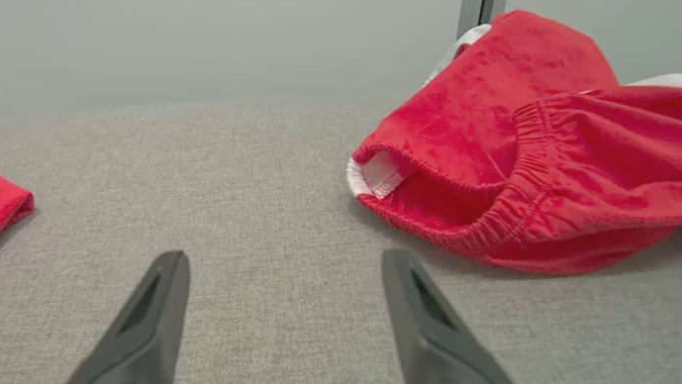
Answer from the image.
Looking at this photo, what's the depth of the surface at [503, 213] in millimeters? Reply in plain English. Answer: The z-distance from the camera to the surface at [503, 213] is 207 millimetres.
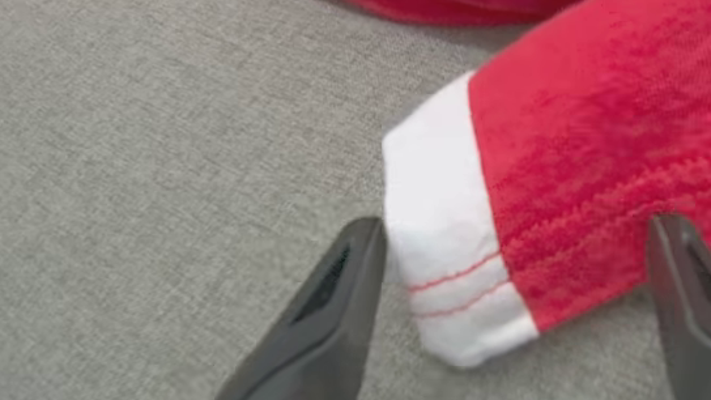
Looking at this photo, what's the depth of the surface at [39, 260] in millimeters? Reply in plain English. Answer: The z-distance from the camera to the surface at [39, 260] is 171 millimetres.
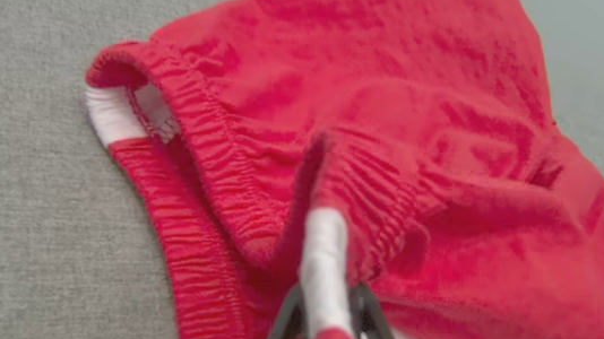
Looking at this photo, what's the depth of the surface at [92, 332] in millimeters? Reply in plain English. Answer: The z-distance from the camera to the surface at [92, 332] is 134 millimetres.
